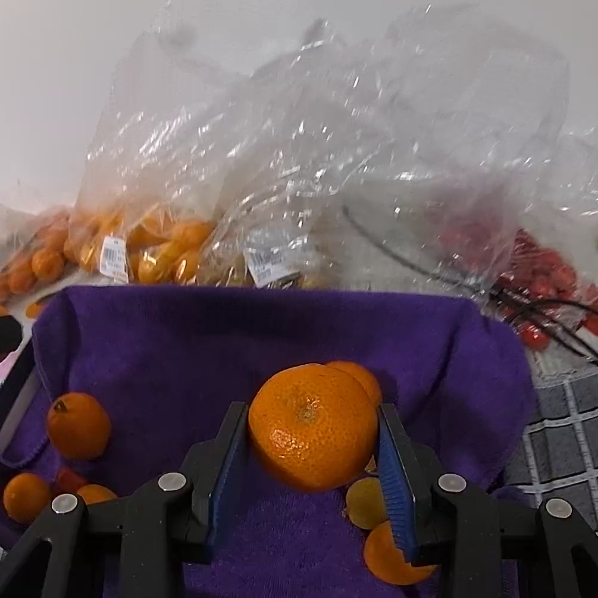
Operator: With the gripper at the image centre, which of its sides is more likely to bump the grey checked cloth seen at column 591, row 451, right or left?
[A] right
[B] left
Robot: A
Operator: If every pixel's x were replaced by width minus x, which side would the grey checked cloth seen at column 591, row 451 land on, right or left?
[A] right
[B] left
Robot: B
